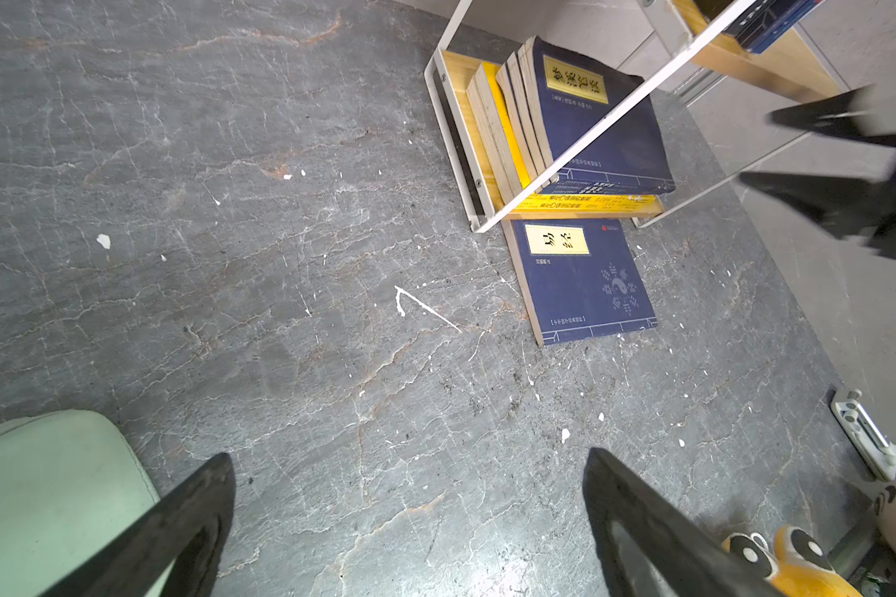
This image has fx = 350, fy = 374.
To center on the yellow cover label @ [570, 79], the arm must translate right.
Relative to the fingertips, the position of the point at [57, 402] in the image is higher.
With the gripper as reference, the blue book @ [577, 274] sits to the right.
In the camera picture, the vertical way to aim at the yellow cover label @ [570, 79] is up.
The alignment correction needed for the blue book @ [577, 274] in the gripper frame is 0.19 m right and 0.09 m down.
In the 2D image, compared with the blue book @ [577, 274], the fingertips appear lower.
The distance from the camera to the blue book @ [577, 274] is 0.39 m.
